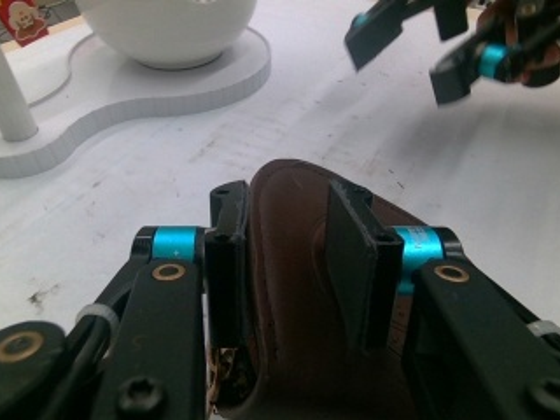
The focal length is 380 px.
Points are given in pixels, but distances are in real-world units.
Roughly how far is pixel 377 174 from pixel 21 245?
0.650 feet

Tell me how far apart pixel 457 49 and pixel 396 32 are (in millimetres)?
71

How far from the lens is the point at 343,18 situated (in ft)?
1.414

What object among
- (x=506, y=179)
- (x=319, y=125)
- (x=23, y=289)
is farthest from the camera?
(x=319, y=125)

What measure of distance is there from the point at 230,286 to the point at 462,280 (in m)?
0.046

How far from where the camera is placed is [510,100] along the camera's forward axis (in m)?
0.312

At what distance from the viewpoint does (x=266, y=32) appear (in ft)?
1.289

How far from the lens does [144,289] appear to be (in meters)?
0.067

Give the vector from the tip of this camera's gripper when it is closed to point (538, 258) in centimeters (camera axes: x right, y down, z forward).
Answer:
(12.6, 1.6, 8.2)

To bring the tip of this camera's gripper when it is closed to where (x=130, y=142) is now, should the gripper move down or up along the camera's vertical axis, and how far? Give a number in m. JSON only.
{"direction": "up", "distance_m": 0.052}

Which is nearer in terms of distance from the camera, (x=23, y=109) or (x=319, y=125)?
(x=23, y=109)

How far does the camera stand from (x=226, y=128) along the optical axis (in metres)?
0.261

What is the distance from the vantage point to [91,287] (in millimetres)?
165

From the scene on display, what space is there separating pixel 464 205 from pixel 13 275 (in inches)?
9.24

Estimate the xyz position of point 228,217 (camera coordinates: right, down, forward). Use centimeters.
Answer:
(-1.2, 0.2, 8.8)

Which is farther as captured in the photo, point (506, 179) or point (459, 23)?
point (459, 23)

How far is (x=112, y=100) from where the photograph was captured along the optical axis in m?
0.253

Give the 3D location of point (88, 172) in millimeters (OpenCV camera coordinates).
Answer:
(-115, -23, 220)

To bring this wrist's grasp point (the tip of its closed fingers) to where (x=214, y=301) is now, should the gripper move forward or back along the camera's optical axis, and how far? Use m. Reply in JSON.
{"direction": "back", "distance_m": 0.032}

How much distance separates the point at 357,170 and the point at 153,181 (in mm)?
123

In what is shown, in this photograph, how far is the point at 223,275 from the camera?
0.081 m

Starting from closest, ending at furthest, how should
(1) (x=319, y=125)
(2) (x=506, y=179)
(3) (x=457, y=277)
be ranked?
(3) (x=457, y=277), (2) (x=506, y=179), (1) (x=319, y=125)

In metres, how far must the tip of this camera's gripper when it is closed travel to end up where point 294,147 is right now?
0.143

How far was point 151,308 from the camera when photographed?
61 mm

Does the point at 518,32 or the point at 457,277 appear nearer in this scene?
the point at 457,277

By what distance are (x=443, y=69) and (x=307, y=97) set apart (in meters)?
0.129

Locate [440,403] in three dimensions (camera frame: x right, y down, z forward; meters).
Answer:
(0.028, 0.034, 0.069)
